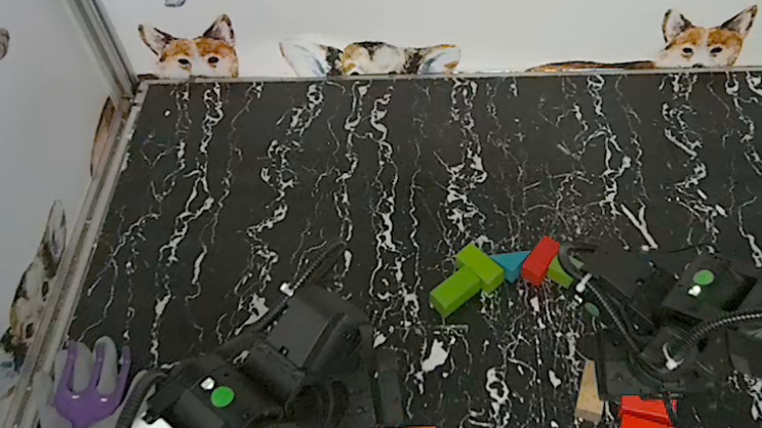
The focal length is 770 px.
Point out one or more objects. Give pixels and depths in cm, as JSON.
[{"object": "upper green block", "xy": [482, 267], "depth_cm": 99.0}, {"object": "teal triangle block", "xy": [510, 263], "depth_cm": 99.1}]
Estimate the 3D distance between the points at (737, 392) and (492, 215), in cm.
38.2
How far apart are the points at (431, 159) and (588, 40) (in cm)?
33.3
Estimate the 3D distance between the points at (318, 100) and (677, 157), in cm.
56.1
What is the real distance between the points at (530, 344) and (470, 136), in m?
0.346
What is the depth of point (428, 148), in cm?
115.1
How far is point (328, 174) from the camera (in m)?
1.122
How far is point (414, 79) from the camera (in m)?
1.255
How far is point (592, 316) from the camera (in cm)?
67.2
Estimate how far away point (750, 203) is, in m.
1.089
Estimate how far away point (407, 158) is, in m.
1.139
